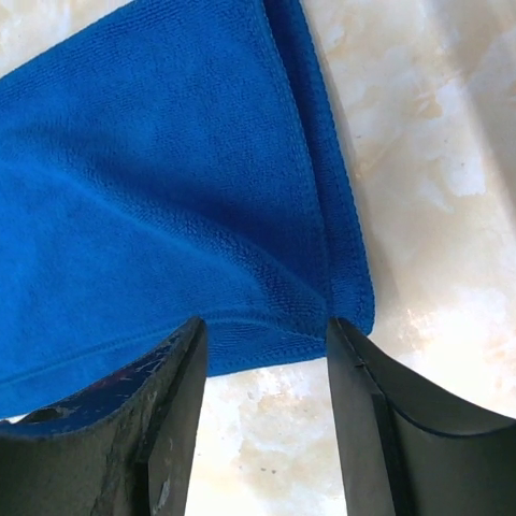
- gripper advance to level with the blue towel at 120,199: 6.0cm.
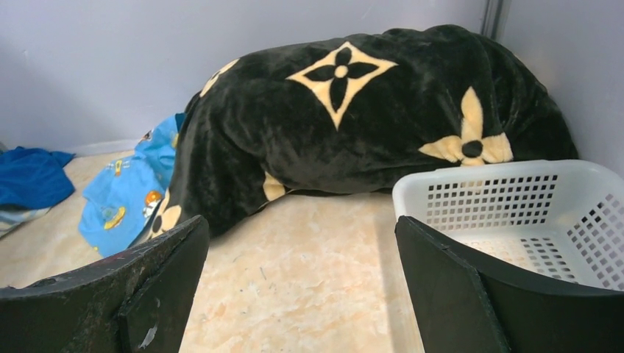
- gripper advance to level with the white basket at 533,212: 16.1cm.
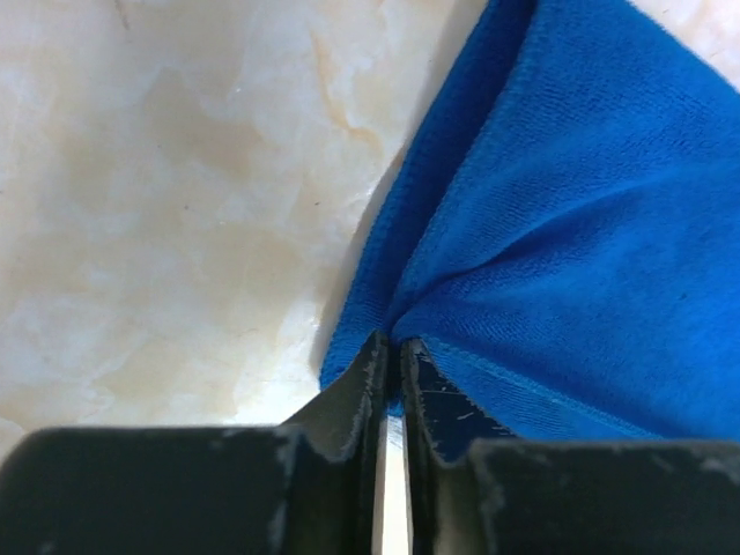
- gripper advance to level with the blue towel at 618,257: 4.3cm.
